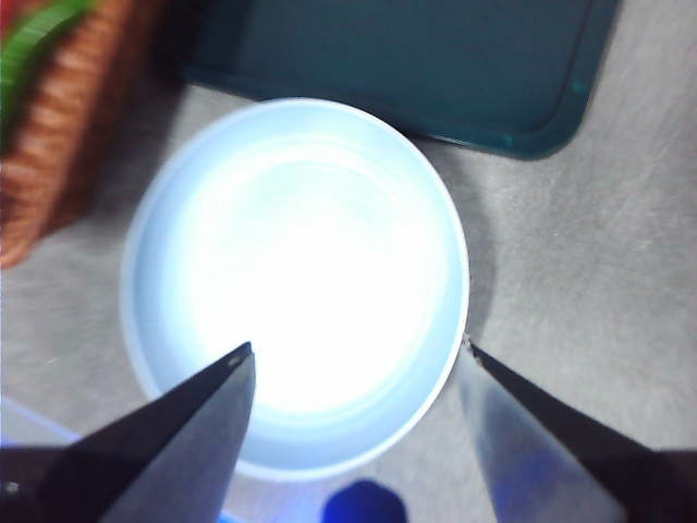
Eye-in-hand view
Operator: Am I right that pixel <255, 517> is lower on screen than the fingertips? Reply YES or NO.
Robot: YES.
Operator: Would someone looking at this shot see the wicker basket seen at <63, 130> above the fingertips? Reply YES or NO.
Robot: YES.
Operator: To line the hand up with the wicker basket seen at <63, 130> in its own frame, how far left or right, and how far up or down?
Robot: Move 15.8 cm to the left and 4.1 cm up.
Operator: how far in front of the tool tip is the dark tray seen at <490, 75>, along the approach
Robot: Estimated 16.6 cm.
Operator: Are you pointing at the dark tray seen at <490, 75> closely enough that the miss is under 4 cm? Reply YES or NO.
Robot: NO.
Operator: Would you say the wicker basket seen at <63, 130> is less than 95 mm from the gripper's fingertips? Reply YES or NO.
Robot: NO.
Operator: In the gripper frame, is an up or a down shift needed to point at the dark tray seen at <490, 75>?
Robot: For pointing at the dark tray seen at <490, 75>, the required vertical shift in the gripper's frame is up.
